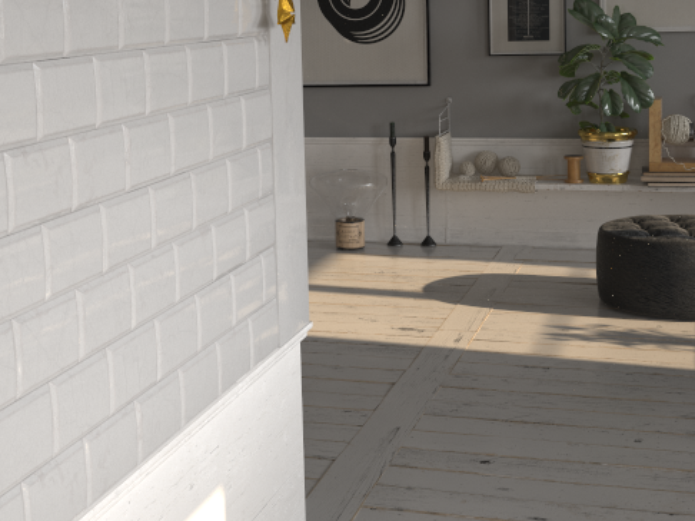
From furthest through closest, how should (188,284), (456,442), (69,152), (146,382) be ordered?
(456,442), (188,284), (146,382), (69,152)

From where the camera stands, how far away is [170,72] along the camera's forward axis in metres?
2.28

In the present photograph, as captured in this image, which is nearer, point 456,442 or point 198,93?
point 198,93

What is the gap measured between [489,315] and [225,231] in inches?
124

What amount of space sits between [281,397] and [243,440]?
26cm

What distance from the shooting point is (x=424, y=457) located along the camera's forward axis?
155 inches

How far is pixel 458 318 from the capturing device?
554 centimetres

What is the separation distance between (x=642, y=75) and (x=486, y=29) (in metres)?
0.98

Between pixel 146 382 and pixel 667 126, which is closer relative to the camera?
pixel 146 382

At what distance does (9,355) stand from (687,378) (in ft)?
11.0

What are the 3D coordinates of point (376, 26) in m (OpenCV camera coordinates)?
(0.17, -1.31, 7.03)

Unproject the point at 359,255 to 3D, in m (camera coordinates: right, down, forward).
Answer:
(0.06, -0.03, 6.91)

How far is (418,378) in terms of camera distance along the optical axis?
15.5 feet

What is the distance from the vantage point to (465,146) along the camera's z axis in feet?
23.2

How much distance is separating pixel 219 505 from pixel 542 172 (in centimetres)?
461

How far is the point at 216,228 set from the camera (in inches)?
99.7

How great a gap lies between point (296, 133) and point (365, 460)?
1286mm

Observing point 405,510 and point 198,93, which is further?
point 405,510

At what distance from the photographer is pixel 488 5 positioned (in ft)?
22.4

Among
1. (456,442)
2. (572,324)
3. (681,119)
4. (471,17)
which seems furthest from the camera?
(471,17)

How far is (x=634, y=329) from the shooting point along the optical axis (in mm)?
5318

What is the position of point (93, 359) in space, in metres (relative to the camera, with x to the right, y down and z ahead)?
(-0.41, 0.16, 2.04)

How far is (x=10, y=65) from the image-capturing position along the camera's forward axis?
69.1 inches
